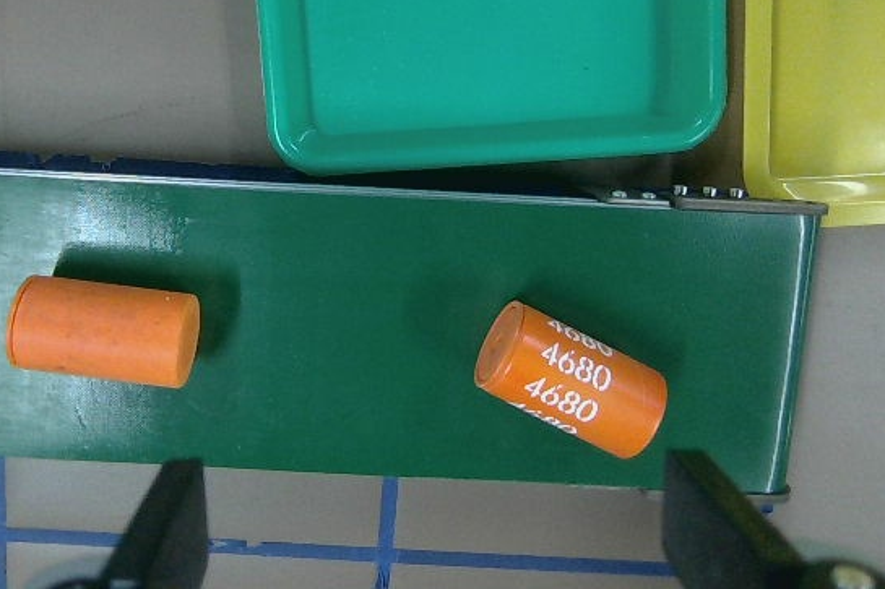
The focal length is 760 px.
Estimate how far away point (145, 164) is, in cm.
44.0
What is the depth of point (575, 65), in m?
0.43
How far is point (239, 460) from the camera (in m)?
0.40
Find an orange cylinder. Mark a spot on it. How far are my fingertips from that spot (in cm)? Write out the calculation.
Where the fingertips would meet: pixel (429, 471), depth ≈ 16.0 cm
Orange cylinder: pixel (567, 378), depth ≈ 36.5 cm
Ahead = object depth − fingertip depth = 36.5 − 16.0 = 20.5 cm
Right of the fingertips ≈ 8.2 cm
Down from the fingertips ≈ 2.9 cm
Straight-line distance = √(ahead² + right² + down²) = √(20.5² + 8.2² + 2.9²) = 22.3 cm
